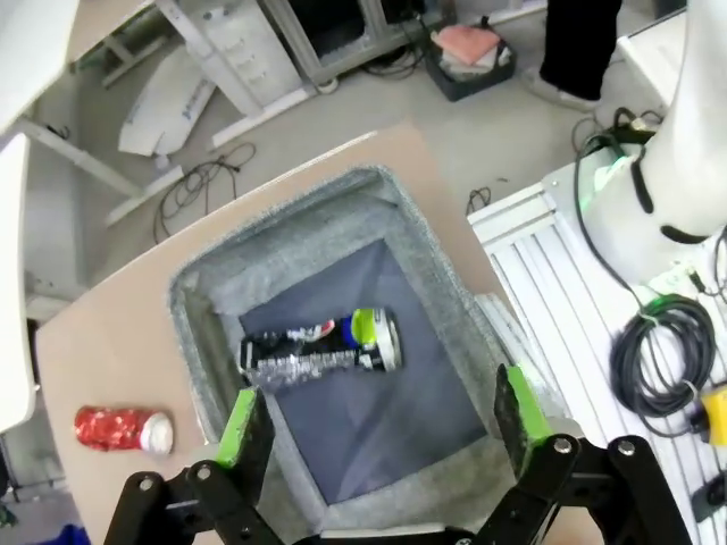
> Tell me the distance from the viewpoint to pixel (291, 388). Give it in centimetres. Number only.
36.9
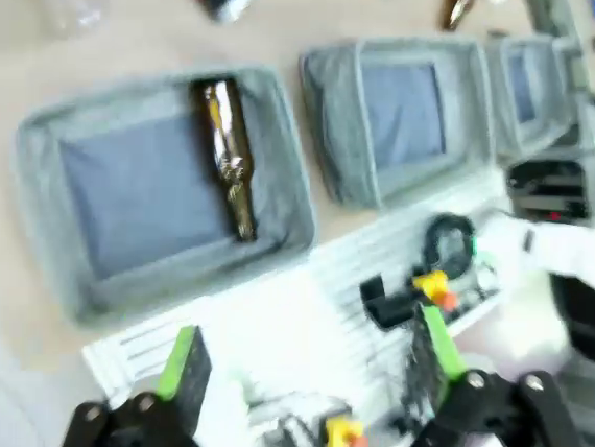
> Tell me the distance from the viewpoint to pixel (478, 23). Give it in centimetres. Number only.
64.6
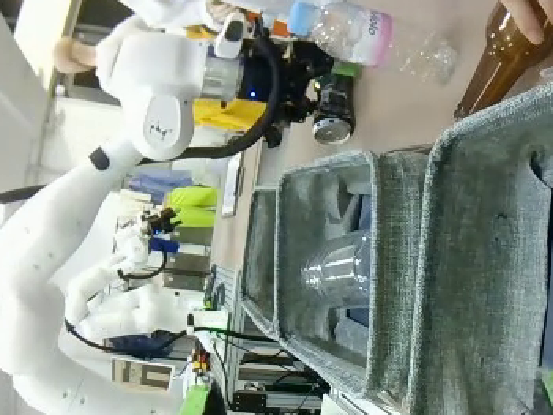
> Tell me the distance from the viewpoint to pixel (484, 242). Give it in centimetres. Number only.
39.5
